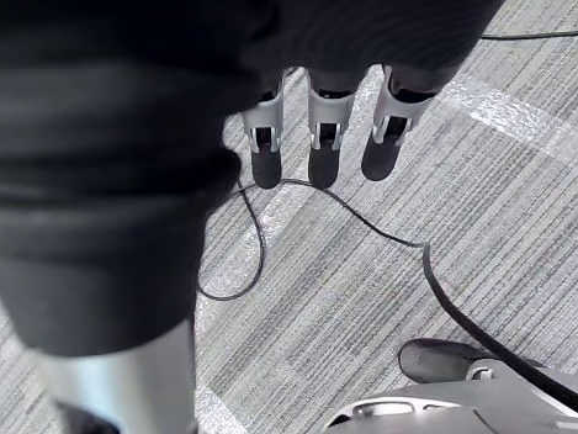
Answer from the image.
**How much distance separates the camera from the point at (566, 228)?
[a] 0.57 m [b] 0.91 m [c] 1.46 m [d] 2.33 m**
a

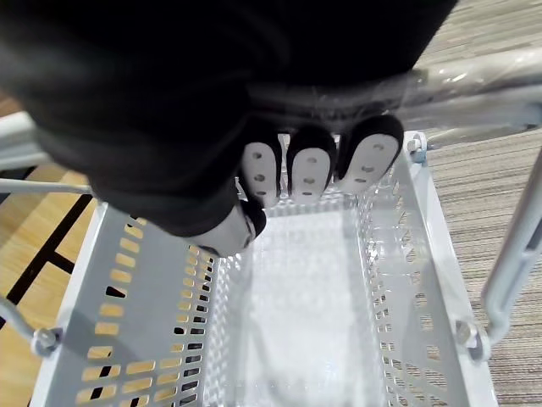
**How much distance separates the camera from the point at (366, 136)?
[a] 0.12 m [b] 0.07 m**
b

